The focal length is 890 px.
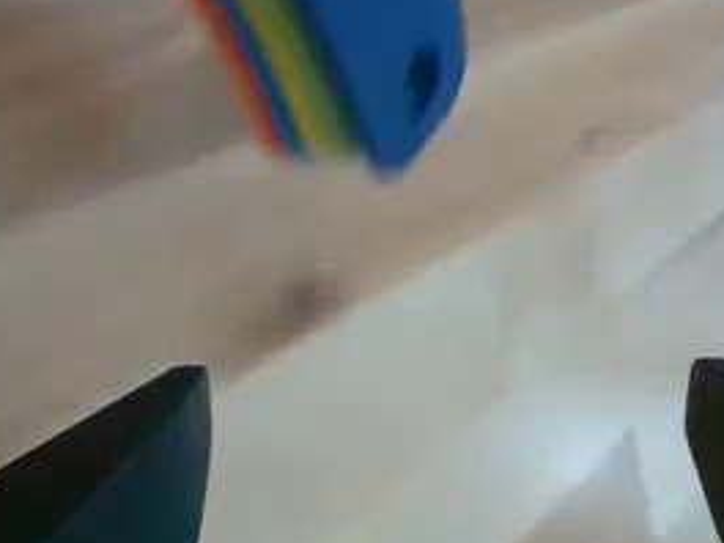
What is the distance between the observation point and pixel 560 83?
0.887 feet

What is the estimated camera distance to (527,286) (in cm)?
26.4

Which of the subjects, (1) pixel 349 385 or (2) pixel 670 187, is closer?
(1) pixel 349 385

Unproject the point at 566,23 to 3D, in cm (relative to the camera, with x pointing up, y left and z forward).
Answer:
(7.6, -6.3, 27.1)

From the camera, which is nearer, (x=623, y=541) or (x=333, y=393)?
(x=333, y=393)

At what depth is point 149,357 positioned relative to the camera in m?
0.170

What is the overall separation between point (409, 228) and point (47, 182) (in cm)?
9.7

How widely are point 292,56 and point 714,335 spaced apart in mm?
295

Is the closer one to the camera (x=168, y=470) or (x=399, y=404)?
(x=168, y=470)

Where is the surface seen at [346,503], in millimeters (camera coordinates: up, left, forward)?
(-55, 4, 213)

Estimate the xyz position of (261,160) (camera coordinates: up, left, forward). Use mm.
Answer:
(23, 21, 187)

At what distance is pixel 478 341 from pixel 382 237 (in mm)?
50

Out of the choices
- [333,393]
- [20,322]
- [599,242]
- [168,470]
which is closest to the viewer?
[168,470]

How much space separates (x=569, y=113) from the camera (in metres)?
0.275

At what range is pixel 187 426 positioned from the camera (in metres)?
0.094

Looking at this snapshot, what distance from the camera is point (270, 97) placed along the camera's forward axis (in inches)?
4.84

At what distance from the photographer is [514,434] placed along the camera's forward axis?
0.862ft

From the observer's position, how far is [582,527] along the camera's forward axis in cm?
29.5

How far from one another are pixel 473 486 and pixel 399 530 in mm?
32

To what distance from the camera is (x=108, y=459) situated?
7.8 cm

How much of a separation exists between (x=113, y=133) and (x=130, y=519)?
0.322ft

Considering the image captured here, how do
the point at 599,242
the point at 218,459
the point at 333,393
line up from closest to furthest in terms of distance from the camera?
1. the point at 218,459
2. the point at 333,393
3. the point at 599,242
